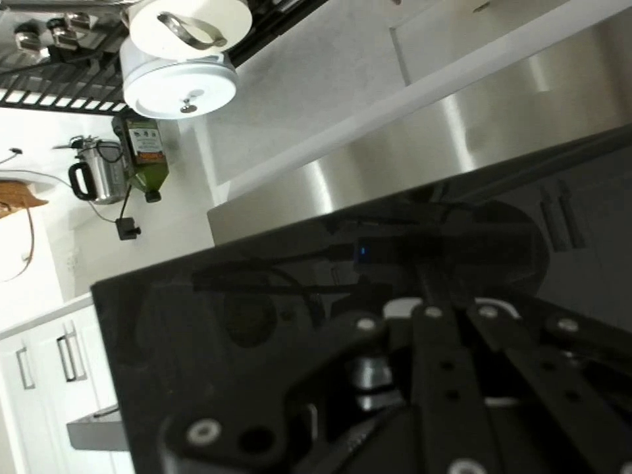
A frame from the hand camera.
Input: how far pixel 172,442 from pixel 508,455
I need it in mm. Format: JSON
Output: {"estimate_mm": 57}
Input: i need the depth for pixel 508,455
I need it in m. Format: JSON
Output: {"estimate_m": 0.080}
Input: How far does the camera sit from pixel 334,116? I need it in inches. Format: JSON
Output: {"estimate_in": 46.4}
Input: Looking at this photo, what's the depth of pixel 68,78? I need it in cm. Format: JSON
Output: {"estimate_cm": 120.8}
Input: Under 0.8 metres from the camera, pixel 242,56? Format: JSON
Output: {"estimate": false}
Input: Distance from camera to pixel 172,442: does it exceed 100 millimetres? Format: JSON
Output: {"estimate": false}
